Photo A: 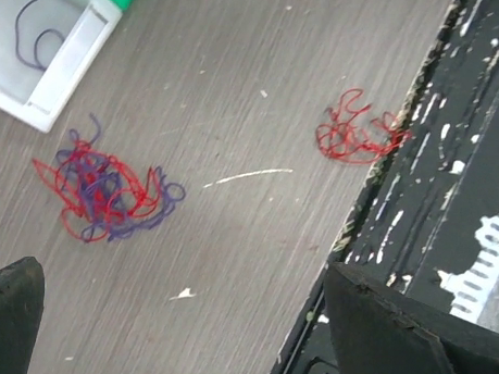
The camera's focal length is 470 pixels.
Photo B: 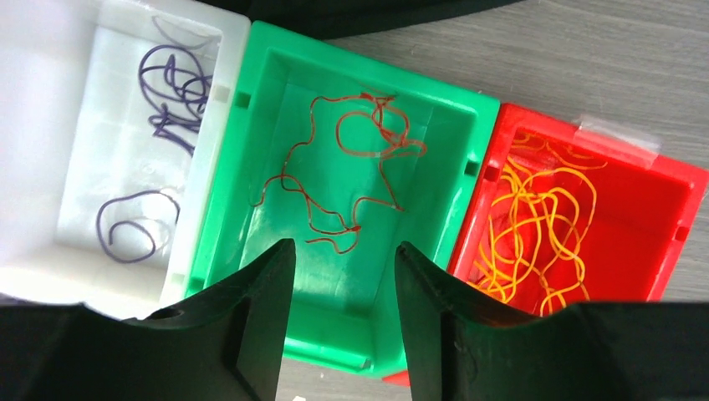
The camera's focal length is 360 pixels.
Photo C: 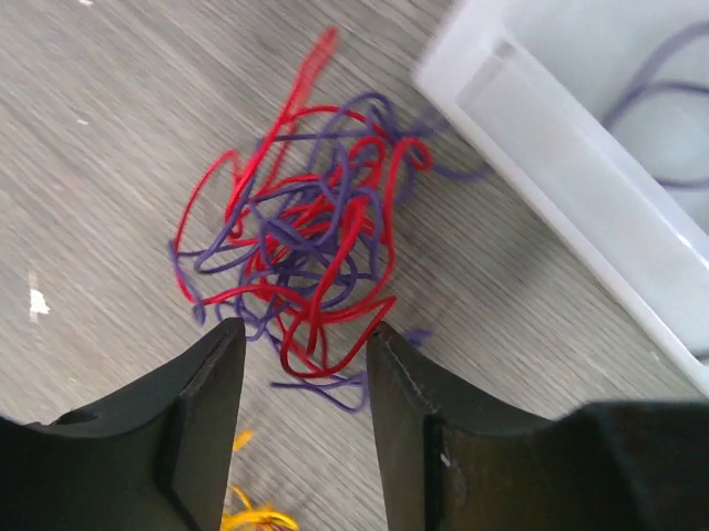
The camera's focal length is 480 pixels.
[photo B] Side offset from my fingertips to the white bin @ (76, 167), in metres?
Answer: left 0.173 m
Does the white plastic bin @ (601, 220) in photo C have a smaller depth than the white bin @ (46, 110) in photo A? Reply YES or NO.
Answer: YES
